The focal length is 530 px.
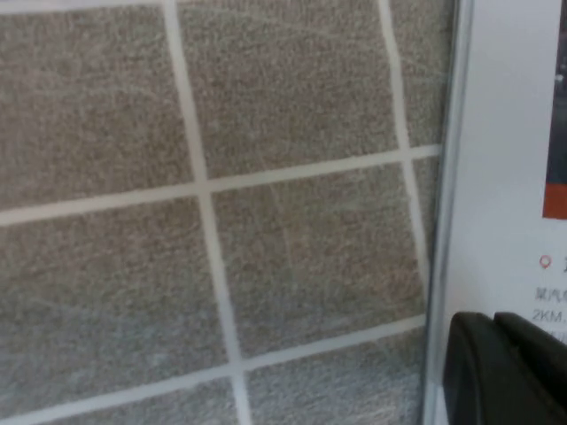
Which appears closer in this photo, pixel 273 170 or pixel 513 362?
pixel 513 362

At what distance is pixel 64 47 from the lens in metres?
0.107

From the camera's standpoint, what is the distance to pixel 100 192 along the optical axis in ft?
0.354

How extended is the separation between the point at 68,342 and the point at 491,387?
77mm

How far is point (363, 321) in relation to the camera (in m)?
0.122

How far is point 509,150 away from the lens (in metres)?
0.128

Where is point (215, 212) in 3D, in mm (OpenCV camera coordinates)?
(-14, -2, 114)

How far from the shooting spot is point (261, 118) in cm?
11.7

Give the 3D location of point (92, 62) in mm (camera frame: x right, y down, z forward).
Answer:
(-38, -32, 108)

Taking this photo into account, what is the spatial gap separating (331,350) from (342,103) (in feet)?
0.184

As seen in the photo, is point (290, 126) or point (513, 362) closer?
point (513, 362)

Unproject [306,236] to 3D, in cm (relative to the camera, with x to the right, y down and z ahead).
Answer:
(0.6, 0.4, 11.9)

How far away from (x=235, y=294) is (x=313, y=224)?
2.3cm

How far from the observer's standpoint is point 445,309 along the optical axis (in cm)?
12.5

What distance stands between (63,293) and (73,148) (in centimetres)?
2.9

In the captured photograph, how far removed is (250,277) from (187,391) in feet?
0.088

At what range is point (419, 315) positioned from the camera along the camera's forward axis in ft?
0.412

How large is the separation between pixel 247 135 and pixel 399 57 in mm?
41

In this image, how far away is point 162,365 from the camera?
0.362 ft

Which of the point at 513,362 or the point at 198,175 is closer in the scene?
the point at 513,362

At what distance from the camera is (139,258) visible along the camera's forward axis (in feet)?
0.360
